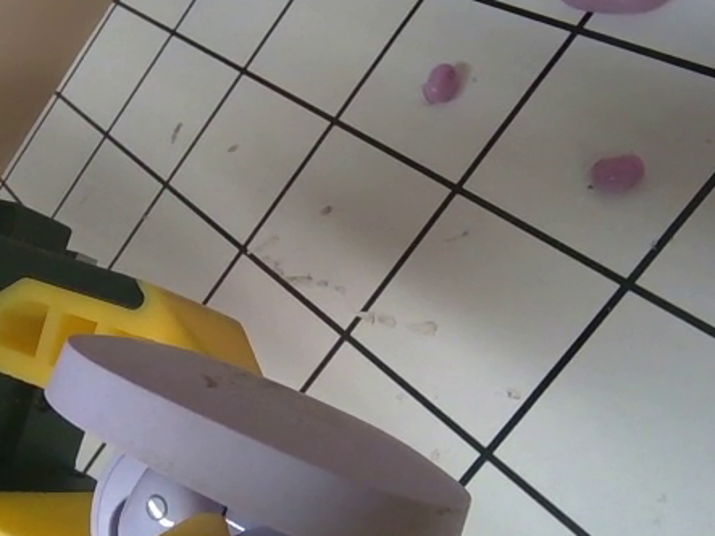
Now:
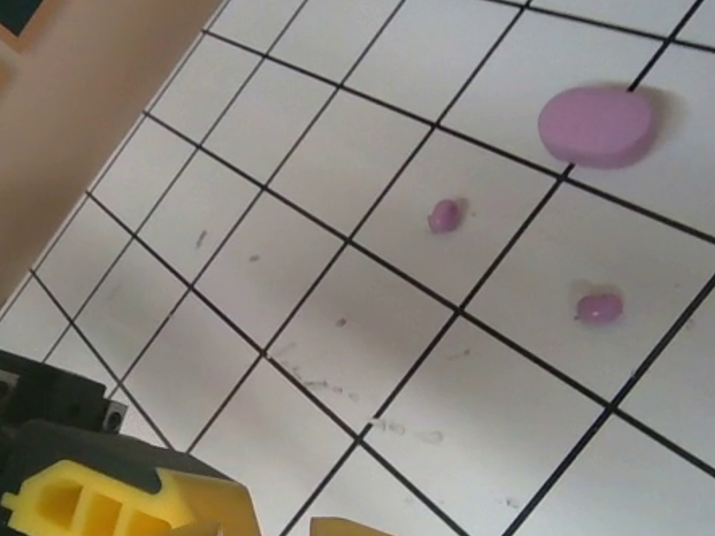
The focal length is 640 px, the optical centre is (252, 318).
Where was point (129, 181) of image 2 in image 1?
[100, 77]
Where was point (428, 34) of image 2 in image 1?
out of view
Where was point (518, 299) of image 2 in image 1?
[524, 171]
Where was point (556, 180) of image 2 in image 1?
[569, 32]
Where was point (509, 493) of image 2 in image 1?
[509, 383]
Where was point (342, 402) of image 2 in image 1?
[328, 296]
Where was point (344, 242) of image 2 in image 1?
[330, 123]
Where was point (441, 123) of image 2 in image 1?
out of view
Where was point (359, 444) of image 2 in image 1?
[345, 340]
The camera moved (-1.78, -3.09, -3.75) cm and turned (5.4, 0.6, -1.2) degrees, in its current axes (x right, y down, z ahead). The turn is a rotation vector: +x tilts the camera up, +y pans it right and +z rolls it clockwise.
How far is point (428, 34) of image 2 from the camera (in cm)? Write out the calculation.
In image 1: out of view, so can't triangulate
Estimated depth: about 47.6 cm
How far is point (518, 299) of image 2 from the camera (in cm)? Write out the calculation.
In image 1: (524, 171)
Lens distortion: small
Corrected for the turn = (524, 171) rotated by (-5.4, -0.6, 1.2) degrees = (514, 239)
Parallax in y = 239 - 299 = -60 px
Pixels from centre = 239 - 318 = -79 px
Depth = (focal length * move down - pixels from centre * move ahead) / parallax = (640 * (-3.09) - (-79) * (-3.75)) / (-60) = (-1977.6 - 296.25) / (-60) = -2273.85 / (-60) = 37.9 cm
